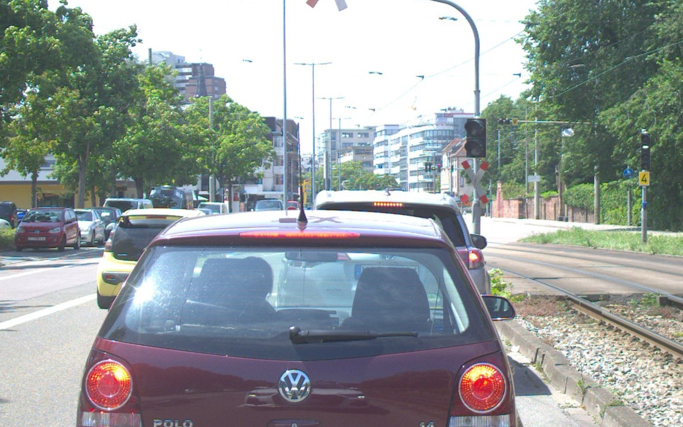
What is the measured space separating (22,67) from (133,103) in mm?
22830

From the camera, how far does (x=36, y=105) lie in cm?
6222

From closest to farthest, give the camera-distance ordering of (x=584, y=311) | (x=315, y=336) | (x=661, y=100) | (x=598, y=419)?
(x=315, y=336), (x=598, y=419), (x=584, y=311), (x=661, y=100)

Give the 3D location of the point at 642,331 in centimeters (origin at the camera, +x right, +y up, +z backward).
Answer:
(353, -137, -1856)

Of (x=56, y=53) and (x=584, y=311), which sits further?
(x=56, y=53)

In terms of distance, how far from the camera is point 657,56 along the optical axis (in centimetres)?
7130

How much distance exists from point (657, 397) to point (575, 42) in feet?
208

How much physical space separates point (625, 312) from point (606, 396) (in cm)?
1139

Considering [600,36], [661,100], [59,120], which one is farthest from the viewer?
[600,36]

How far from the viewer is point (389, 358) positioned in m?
5.23

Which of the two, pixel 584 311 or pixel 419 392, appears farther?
pixel 584 311

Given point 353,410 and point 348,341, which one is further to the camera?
point 348,341

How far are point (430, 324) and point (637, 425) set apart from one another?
5.22 m

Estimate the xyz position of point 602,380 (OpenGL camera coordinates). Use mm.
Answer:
(2186, -1393, -13258)

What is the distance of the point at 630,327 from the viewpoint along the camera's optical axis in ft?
63.7

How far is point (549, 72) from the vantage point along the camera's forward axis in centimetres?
7749

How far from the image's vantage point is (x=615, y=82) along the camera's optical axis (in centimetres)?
7465

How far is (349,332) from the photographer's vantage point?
5.36 m

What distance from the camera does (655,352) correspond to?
1641 centimetres

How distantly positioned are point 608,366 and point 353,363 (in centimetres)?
994

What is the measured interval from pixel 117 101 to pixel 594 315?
52465 mm

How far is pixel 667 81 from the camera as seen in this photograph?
71.3 metres

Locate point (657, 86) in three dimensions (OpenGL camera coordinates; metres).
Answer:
(14.22, 5.70, -71.35)
